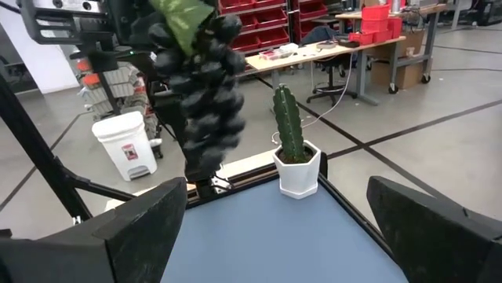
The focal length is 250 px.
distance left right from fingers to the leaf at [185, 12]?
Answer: Left 0.059 m
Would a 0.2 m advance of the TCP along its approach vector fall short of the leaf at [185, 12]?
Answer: Nope
